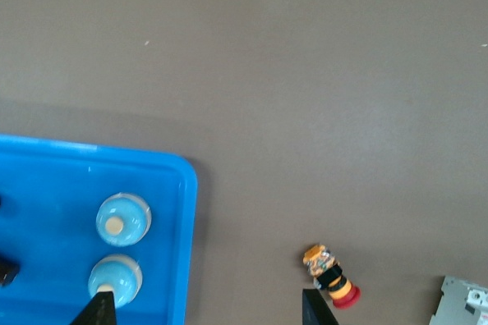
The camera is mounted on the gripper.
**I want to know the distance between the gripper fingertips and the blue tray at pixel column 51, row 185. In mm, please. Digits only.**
320

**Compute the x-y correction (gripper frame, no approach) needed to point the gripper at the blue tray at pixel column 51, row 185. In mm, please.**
left by 211; up by 26

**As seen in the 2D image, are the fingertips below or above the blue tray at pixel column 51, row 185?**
below

